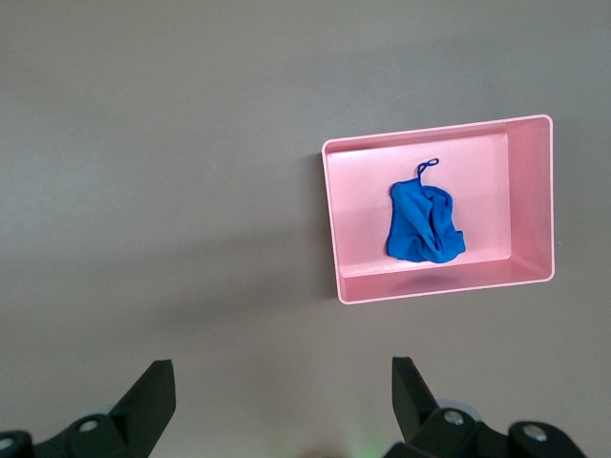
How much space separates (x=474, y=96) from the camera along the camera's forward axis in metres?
0.592

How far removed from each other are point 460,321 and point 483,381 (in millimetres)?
128

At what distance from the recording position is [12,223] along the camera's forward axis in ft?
2.080

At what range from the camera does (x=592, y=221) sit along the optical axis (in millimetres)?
624

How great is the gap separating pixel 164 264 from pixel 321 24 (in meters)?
0.475

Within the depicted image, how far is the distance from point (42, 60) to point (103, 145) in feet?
0.524

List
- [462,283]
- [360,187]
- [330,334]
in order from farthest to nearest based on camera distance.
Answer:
[330,334]
[360,187]
[462,283]

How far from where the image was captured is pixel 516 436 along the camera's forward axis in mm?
96

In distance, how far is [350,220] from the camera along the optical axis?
24.75 inches

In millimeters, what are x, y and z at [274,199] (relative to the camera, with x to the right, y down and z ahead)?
(-56, -52, 623)

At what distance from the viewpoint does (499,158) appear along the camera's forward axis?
23.91 inches

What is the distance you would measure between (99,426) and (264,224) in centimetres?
53.1

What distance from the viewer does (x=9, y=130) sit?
0.608 meters

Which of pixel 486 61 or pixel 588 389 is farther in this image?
pixel 588 389

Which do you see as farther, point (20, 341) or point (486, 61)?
point (20, 341)

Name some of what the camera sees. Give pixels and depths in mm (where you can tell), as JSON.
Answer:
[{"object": "bin", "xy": [333, 234]}, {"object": "rag", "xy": [426, 223], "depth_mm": 562}]

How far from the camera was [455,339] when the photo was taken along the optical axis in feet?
2.172

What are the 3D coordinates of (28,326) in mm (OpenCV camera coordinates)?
(-508, 175, 665)
